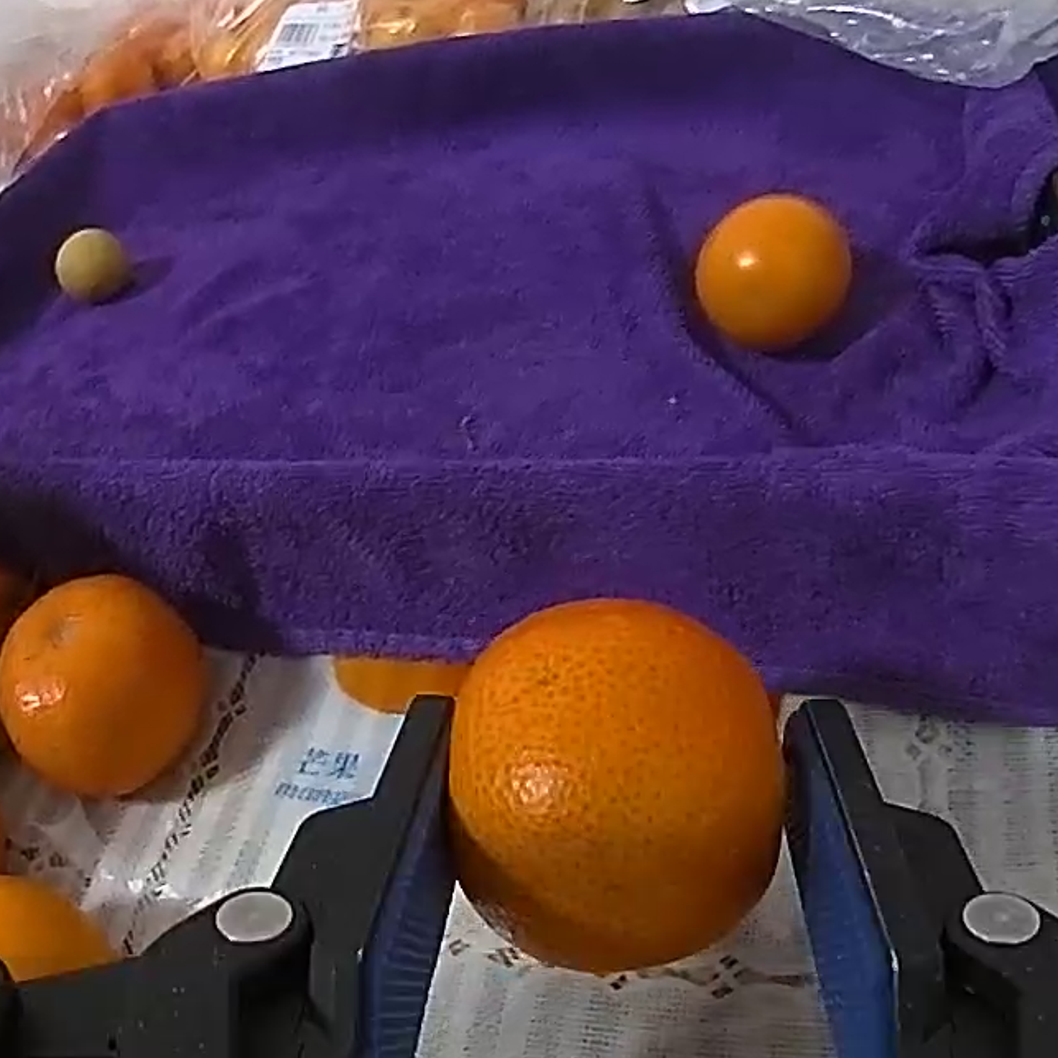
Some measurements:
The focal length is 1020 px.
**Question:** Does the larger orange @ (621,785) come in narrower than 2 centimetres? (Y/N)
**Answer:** N.

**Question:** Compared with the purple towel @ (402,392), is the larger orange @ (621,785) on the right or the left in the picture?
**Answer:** Right.

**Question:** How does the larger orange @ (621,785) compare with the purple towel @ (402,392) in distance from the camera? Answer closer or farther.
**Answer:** Closer.

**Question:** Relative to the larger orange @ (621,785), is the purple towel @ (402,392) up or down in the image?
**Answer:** Up.

